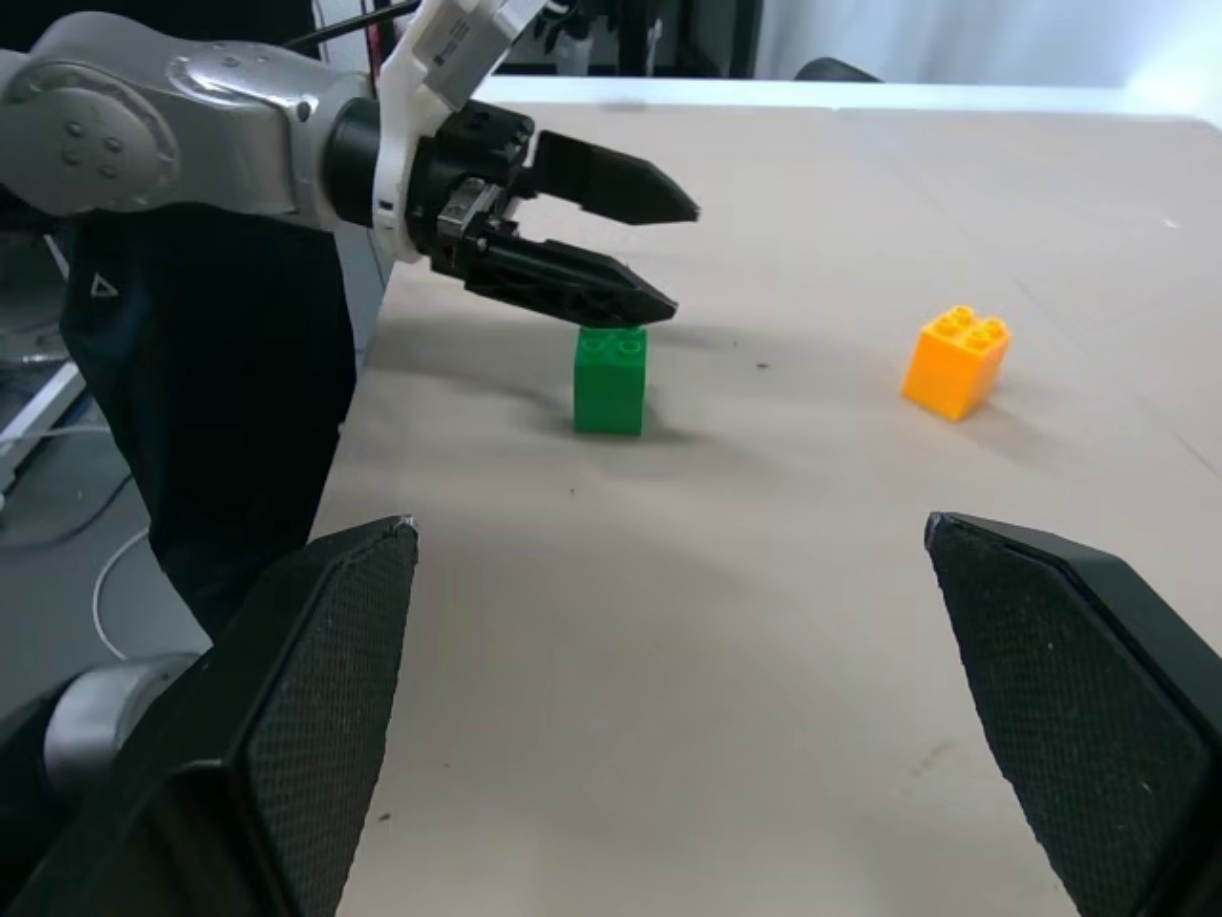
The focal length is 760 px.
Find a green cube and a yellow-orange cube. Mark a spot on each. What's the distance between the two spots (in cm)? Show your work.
Green cube: at (608, 381), depth ≈ 31.7 cm
Yellow-orange cube: at (957, 365), depth ≈ 33.5 cm
Offset across the image ≈ 15.6 cm
Depth offset = 33.5 - 31.7 = 1.8 cm
Straight-line distance = sqrt(offset across the image^2 + depth offset^2) = sqrt(15.6^2 + 1.8^2) = 15.7 cm
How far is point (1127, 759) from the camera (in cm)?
6.5
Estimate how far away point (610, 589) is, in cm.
26.2
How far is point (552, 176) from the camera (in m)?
0.340
